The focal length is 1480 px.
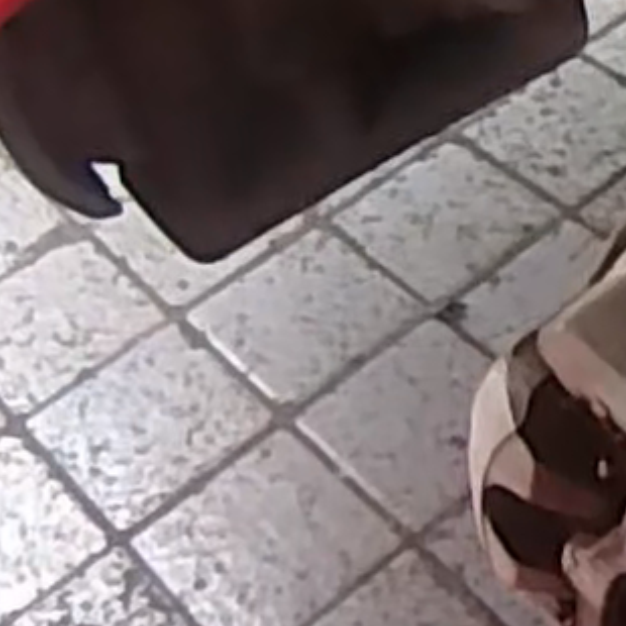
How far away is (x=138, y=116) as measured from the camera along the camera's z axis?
678 mm

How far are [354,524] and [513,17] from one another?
42.1 cm

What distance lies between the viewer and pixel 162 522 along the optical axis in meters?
1.080

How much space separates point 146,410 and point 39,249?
0.215m

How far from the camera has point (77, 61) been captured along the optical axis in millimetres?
646

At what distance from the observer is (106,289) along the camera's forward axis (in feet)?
4.096

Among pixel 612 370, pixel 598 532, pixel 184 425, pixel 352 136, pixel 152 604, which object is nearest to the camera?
pixel 612 370

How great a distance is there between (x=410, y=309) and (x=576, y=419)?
75.2 centimetres

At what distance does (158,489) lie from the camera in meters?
1.103

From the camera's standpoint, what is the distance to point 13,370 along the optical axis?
3.943 feet

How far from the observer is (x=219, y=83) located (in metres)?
0.705

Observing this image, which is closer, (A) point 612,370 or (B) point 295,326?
(A) point 612,370

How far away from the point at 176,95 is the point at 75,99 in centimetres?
5.4

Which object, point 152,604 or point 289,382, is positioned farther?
point 289,382

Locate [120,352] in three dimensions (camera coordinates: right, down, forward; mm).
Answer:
(-154, 31, 1204)

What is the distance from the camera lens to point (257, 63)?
2.344 ft

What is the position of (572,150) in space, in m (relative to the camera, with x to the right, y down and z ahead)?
(0.228, -0.143, 1.283)

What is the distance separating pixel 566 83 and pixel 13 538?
0.632 meters

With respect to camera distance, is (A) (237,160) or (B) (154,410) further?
(B) (154,410)

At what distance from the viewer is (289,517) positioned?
1.080m

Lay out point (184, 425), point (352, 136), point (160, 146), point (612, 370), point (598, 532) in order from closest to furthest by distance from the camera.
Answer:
point (612, 370)
point (598, 532)
point (160, 146)
point (352, 136)
point (184, 425)

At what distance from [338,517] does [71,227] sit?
392 mm

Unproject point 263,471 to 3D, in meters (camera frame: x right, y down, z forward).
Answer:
(-0.036, 0.117, 1.106)
